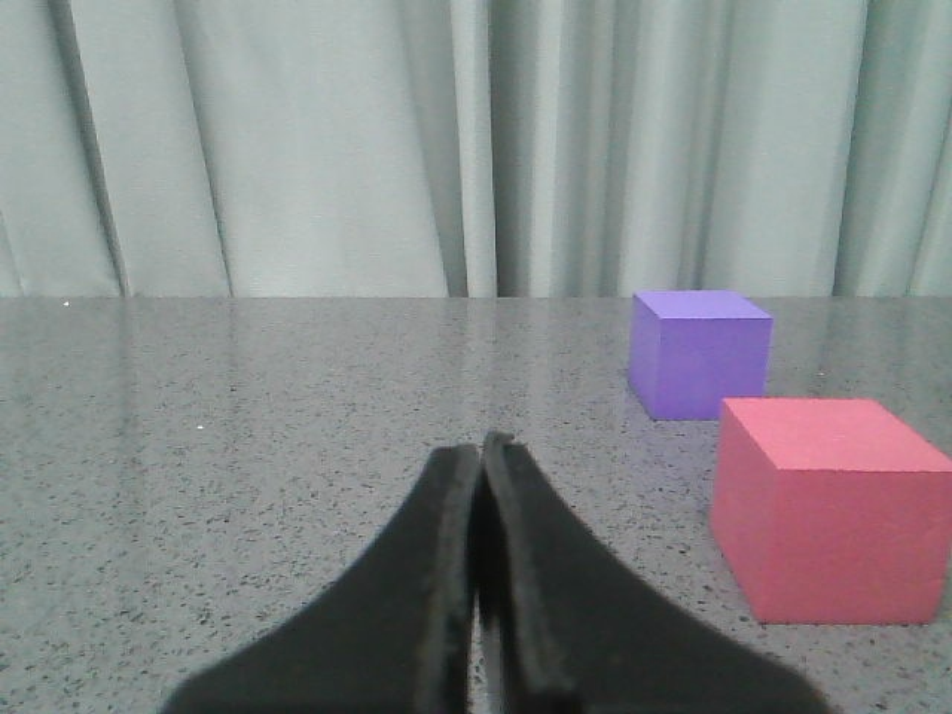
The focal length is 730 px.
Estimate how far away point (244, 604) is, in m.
0.262
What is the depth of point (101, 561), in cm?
28.7
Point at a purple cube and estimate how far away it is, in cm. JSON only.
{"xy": [699, 350], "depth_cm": 39.9}
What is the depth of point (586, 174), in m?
0.680
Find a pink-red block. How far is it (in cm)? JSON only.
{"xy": [830, 513], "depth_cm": 24.0}
